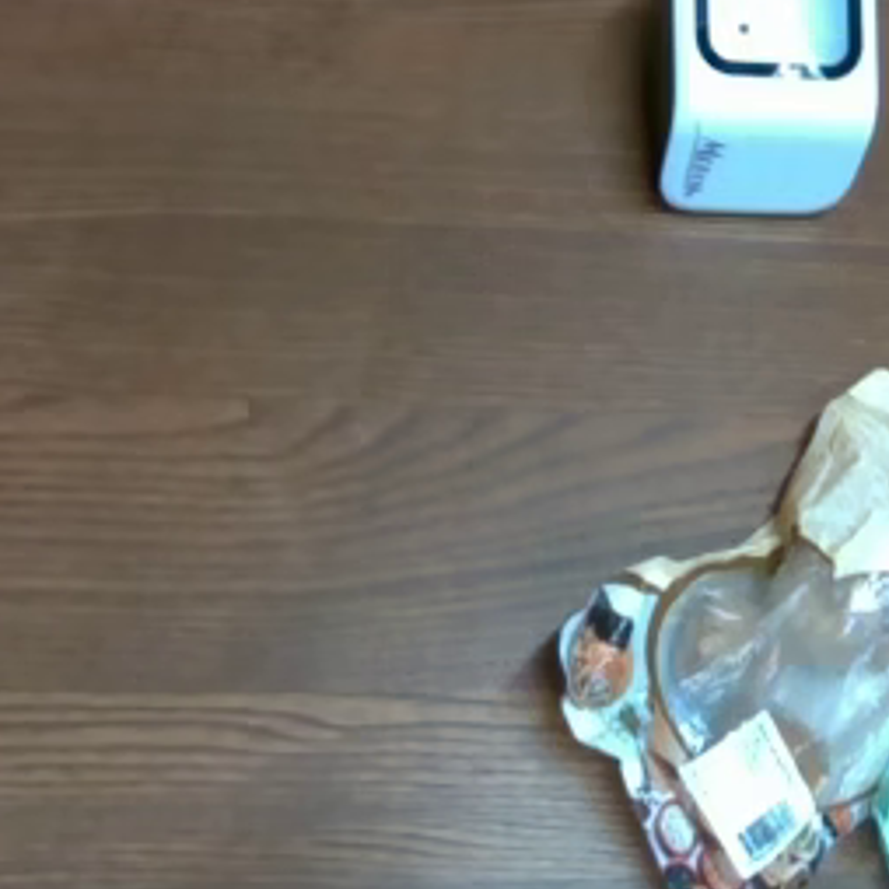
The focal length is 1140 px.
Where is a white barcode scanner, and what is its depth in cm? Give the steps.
Location: (768, 40)
Edges: (659, 89), (876, 89)
Size in pixels = 876 − 659 = 217 px
Actual size ≈ 9.3 cm
Distance = focal length × actual size / size in pixels = 1140 × 9.3 / 217 = 48.9 cm
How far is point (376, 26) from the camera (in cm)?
52.9
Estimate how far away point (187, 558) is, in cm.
44.3
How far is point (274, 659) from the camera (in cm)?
43.6
